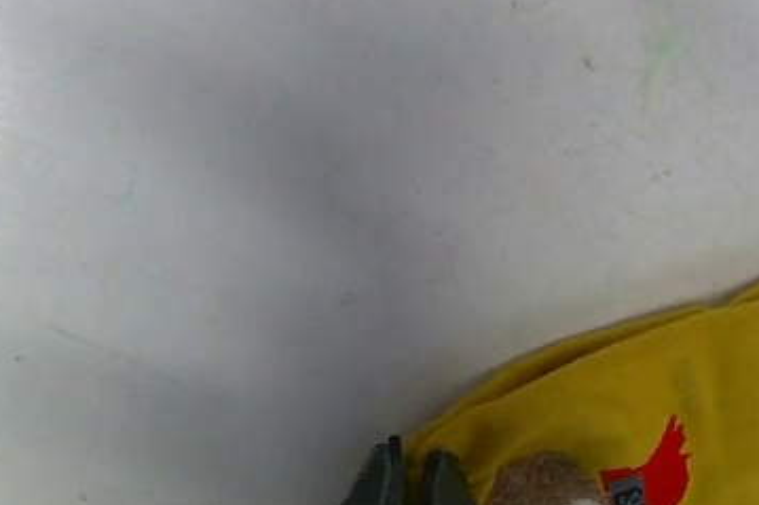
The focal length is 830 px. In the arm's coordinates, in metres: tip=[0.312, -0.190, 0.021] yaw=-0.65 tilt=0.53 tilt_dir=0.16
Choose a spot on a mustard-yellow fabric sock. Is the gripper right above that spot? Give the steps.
Mustard-yellow fabric sock: pixel (654, 459)
Spot straight below the gripper: (400, 430)
Offset right in the picture ≈ 0.050 m
Offset up in the picture ≈ -0.011 m
Picture right, in the arm's axes = (cos(yaw), sin(yaw)) = (cos(-0.65), sin(-0.65)) = (0.796, -0.605)
Picture up, in the arm's axes = (-sin(yaw), cos(yaw)) = (0.605, 0.796)
Move = offset right * picture right + offset up * picture up = 0.050 * (0.796, -0.605) + (-0.011) * (0.605, 0.796) = (0.033, -0.039) m
Goal = tip + move = (0.312, -0.190) + (0.033, -0.039) = (0.345, -0.229) m
Distance to move = sqrt(0.033^2 + (-0.039)^2) = 0.051 m
Lined up (within 0.02 m)? 0.051 >= 0.02, so no
